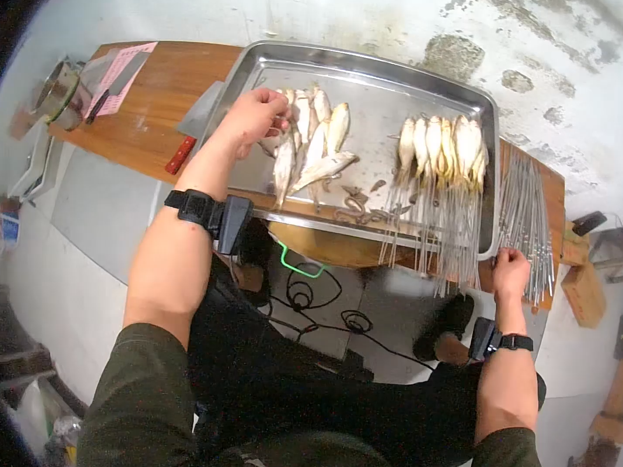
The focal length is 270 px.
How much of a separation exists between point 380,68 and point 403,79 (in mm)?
66

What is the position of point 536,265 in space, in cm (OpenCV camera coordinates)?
(56.4, 8.3, 50.1)

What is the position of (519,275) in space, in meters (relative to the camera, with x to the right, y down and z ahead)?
(0.360, 0.075, 0.363)

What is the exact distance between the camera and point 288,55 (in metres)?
0.607

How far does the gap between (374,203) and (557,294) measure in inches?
39.00

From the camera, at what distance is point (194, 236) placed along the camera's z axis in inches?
10.97

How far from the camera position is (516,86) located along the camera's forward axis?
1.284 ft

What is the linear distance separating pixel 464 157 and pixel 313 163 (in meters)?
0.281

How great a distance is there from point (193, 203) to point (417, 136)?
1.336 ft

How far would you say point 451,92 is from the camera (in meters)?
0.501

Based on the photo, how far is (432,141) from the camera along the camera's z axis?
449 millimetres

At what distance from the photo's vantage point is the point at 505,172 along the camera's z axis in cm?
55.0

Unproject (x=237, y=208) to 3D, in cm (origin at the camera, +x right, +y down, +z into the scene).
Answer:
(-9.0, -3.0, 31.2)

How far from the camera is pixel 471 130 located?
0.426m

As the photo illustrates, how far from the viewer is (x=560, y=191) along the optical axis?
1.756ft

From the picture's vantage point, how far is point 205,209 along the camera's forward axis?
0.301m
